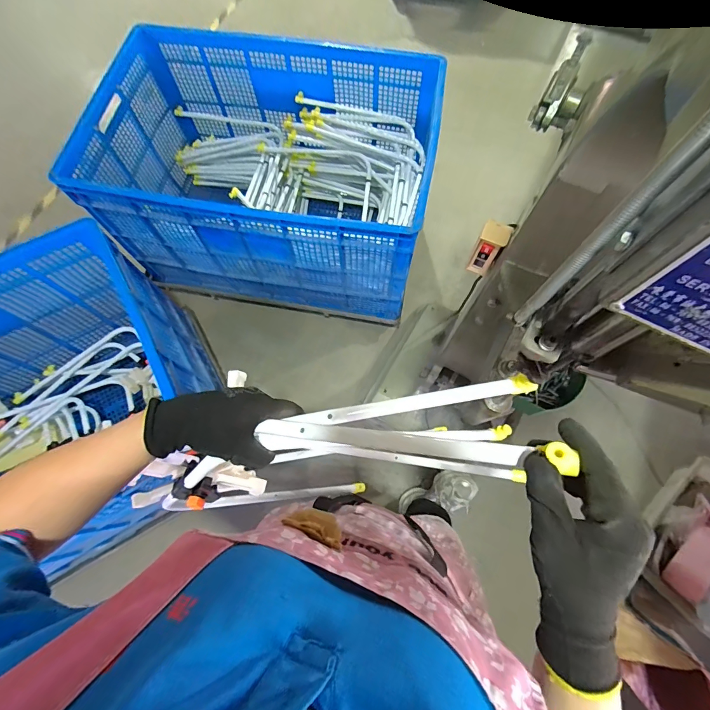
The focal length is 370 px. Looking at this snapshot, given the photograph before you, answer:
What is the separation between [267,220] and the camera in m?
1.006

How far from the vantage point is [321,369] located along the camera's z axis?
1.587 meters

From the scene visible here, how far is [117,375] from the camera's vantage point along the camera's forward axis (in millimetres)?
1331

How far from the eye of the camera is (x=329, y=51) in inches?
47.01

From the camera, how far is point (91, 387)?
4.284 feet

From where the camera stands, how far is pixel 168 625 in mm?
181

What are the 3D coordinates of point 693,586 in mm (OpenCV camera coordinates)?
(1069, 732, 1166)

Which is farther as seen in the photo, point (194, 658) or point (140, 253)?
point (140, 253)

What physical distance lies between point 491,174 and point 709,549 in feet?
5.576

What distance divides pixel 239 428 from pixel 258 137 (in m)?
1.550

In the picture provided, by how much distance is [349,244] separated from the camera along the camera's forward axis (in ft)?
3.480

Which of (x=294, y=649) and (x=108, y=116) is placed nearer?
(x=294, y=649)

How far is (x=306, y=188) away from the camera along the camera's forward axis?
1.561 metres

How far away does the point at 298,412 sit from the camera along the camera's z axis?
42.0 cm

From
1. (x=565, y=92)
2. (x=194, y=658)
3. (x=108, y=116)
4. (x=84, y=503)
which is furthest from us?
(x=108, y=116)

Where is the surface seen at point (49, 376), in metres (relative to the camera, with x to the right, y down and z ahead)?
(-1.088, 0.076, 1.314)

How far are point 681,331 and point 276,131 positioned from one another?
162.8 centimetres

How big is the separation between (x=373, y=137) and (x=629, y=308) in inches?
54.48

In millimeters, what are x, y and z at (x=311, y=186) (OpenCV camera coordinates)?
(-182, -707, 1546)

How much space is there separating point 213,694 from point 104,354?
4.918 feet

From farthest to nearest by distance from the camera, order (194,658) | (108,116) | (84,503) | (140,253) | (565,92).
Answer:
(140,253), (108,116), (565,92), (84,503), (194,658)

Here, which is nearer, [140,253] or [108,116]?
[108,116]

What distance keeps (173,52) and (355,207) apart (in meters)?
0.801
